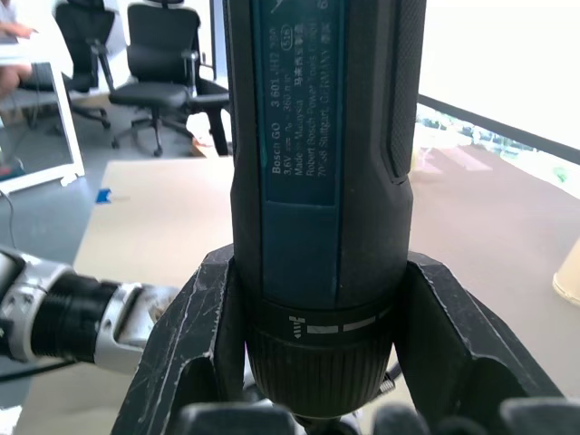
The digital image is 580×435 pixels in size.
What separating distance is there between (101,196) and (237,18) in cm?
50.3

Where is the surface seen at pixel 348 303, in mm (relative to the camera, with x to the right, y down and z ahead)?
(11, 18, 70)

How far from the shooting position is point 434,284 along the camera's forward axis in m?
0.070

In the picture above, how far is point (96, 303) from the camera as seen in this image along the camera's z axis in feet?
0.728

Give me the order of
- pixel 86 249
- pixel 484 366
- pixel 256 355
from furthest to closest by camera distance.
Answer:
pixel 86 249
pixel 256 355
pixel 484 366

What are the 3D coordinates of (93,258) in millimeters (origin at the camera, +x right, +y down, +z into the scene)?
(-213, 49, 380)

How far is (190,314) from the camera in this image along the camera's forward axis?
0.064m

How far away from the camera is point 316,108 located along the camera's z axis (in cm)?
6.0

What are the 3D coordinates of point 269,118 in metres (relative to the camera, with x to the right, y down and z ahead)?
(-0.004, -0.017, 0.062)

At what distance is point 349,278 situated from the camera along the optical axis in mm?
68

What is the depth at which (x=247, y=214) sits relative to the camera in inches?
2.77

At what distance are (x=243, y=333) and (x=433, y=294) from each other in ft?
0.146

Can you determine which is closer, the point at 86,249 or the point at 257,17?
the point at 257,17

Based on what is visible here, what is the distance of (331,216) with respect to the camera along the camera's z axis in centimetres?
6.5

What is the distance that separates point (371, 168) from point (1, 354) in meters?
0.261

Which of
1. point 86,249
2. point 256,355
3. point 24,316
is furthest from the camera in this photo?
point 86,249

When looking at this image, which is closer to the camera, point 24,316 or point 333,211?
point 333,211

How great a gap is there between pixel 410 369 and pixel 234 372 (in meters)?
0.038

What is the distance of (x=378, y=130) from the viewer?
0.061 metres

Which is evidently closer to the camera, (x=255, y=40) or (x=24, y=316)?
(x=255, y=40)

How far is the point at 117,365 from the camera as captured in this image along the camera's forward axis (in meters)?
0.216

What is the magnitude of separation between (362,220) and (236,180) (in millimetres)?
26
